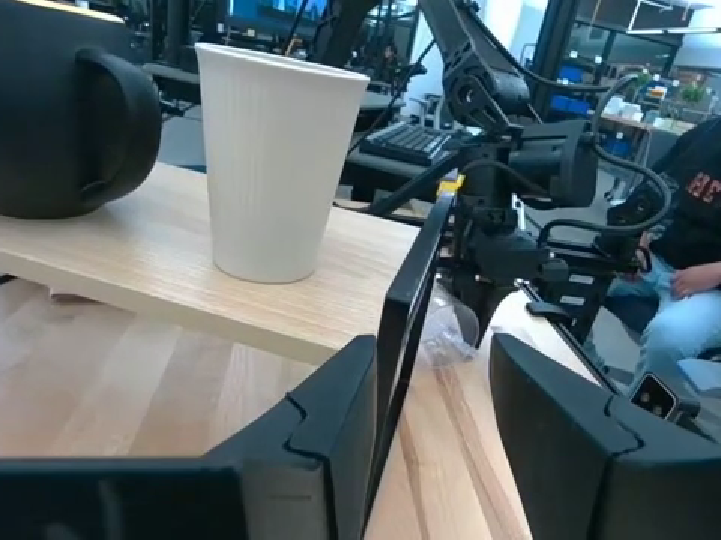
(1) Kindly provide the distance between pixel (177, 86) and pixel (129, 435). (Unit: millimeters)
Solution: 1027 mm
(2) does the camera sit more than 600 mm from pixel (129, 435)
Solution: no
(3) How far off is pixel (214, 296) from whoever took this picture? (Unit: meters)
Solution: 0.235 m
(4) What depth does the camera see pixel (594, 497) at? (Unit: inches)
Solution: 2.4 in
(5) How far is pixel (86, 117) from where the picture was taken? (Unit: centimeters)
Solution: 24.3 cm
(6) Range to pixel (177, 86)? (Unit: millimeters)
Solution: 1168 mm
